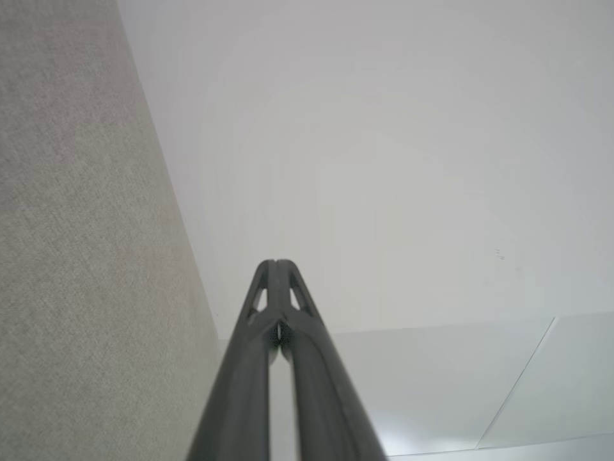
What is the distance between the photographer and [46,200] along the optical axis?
0.175 m

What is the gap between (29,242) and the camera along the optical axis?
0.529ft

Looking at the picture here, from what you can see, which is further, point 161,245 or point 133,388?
point 161,245

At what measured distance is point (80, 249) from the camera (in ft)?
0.662

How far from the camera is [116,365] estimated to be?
0.234m

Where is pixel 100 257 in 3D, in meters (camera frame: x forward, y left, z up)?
(0.224, 0.156, -0.020)

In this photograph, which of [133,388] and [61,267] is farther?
[133,388]

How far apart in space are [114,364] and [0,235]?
0.134 m

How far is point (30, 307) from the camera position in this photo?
160 millimetres

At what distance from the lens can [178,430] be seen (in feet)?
1.129

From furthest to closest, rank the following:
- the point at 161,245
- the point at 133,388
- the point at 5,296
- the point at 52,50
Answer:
1. the point at 161,245
2. the point at 133,388
3. the point at 52,50
4. the point at 5,296

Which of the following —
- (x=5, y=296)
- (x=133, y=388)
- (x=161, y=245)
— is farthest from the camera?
(x=161, y=245)

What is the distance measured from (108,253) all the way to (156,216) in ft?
0.329

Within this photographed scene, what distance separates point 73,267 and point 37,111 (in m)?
0.100

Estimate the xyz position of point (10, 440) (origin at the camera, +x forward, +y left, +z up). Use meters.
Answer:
(0.145, 0.153, -0.110)

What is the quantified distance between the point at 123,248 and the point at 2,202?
0.113 meters

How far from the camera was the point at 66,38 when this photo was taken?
0.203 m

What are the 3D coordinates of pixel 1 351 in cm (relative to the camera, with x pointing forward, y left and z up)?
(14.2, 15.4, -6.2)

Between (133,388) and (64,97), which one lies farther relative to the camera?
(133,388)

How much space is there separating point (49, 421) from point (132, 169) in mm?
207

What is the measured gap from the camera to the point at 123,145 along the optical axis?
27.2 cm

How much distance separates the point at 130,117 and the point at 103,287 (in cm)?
17.0

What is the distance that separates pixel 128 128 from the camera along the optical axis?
0.287m
